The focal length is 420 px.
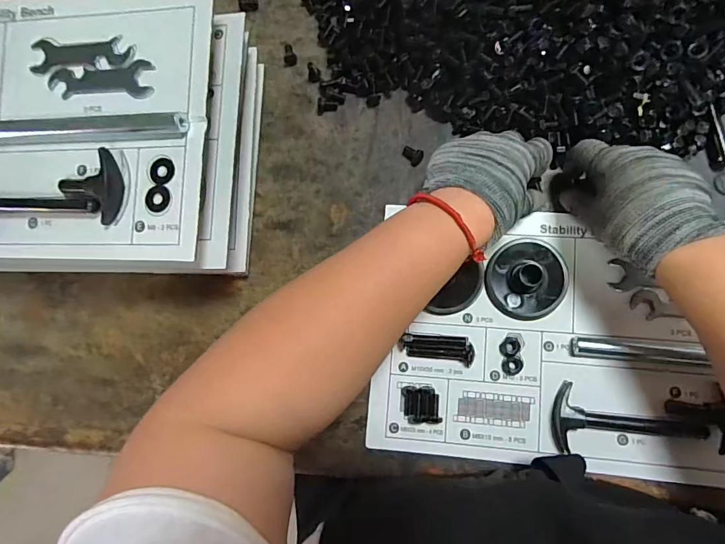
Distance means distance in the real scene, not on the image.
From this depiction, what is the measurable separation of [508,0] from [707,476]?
42.8cm

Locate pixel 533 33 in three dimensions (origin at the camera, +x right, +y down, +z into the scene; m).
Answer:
(0.142, -0.197, 0.336)

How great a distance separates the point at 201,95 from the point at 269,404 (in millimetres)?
247

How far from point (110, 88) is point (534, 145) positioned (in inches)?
13.72

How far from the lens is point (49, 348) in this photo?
18.66 inches

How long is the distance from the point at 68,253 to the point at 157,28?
0.650ft

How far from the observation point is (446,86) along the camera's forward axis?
0.395m

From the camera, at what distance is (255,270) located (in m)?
0.435

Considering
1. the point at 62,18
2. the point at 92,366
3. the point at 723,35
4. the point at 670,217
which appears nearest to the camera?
the point at 670,217

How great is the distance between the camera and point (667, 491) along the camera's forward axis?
33.0 cm

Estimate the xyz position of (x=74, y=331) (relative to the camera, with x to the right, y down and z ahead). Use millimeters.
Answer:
(-297, 63, 472)

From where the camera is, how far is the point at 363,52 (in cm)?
42.0

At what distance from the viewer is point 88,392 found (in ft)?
1.470

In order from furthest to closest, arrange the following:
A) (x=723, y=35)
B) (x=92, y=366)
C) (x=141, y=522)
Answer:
(x=92, y=366)
(x=723, y=35)
(x=141, y=522)

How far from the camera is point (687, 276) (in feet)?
0.855

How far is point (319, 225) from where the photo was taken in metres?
0.428

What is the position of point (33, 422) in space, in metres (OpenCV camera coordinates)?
(-0.327, 0.151, 0.458)

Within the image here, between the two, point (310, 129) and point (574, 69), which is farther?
point (310, 129)

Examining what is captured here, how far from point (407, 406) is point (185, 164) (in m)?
0.274

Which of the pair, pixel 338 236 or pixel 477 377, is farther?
pixel 338 236

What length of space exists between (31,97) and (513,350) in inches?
18.08

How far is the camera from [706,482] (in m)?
0.321
